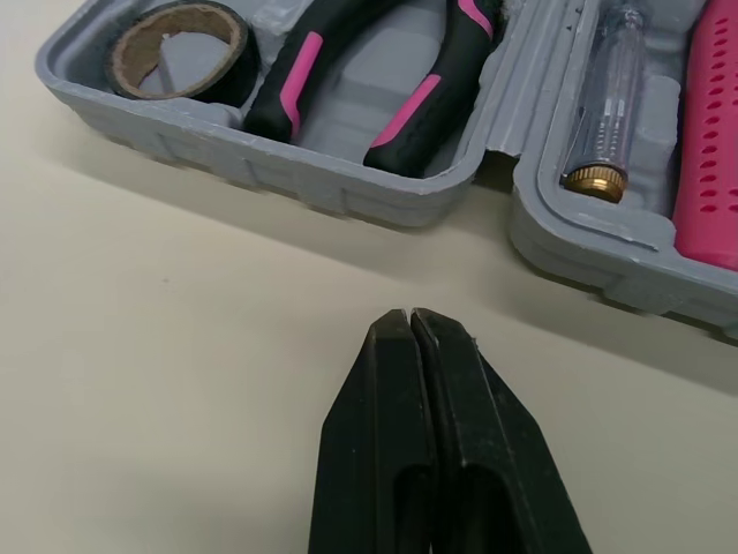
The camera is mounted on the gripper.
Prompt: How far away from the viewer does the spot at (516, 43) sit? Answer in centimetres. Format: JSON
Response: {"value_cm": 11.5}

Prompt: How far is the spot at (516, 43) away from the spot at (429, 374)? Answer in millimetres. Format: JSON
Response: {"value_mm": 91}

